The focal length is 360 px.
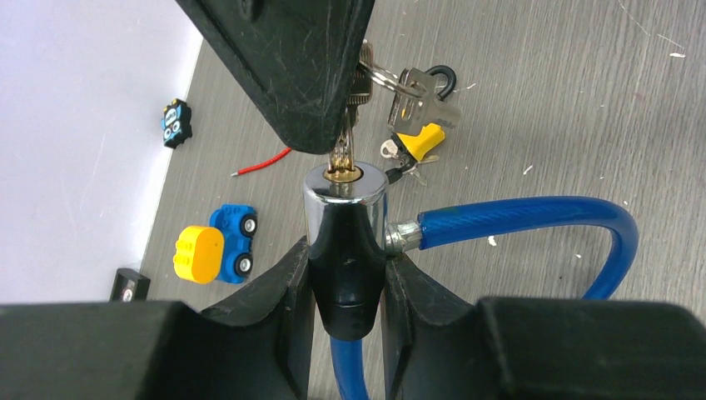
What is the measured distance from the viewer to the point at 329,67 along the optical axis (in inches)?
3.18

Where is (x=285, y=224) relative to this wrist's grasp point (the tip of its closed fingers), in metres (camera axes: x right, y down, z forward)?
(-0.077, 0.010, 0.279)

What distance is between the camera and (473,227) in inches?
4.84

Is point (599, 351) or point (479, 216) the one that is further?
point (479, 216)

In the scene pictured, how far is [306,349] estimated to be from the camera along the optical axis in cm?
10.6

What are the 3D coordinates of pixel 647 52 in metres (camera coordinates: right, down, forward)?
(0.220, -0.111, 0.266)

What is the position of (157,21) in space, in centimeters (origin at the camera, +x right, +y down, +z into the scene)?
(-30.6, -28.1, 55.7)

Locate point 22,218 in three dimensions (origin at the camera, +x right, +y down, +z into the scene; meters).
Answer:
(-0.435, 0.024, 0.468)

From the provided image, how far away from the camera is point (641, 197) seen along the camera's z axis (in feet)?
0.831

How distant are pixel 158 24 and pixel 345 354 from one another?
2.014 ft

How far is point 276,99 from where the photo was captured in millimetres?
85

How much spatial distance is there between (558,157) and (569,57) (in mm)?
85

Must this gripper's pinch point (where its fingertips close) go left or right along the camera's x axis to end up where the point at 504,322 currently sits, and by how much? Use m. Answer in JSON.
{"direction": "right", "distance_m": 0.017}

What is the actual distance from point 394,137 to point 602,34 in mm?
185

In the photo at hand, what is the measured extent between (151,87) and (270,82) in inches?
23.31

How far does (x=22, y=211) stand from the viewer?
467 millimetres

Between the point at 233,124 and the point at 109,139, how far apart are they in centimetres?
19.6

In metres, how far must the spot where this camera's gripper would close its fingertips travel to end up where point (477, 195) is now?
0.201

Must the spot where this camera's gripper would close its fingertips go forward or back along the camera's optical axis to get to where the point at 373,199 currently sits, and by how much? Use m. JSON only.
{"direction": "back", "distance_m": 0.054}

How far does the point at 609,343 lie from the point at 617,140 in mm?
298

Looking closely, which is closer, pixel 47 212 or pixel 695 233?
pixel 695 233

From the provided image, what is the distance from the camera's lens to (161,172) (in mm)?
586

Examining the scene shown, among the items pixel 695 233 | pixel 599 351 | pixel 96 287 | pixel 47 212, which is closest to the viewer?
pixel 599 351

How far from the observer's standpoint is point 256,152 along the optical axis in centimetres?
47.6

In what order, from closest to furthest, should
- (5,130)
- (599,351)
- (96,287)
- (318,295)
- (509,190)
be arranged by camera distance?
1. (599,351)
2. (318,295)
3. (509,190)
4. (5,130)
5. (96,287)

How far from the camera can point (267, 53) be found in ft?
0.258

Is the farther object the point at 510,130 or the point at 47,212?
the point at 47,212
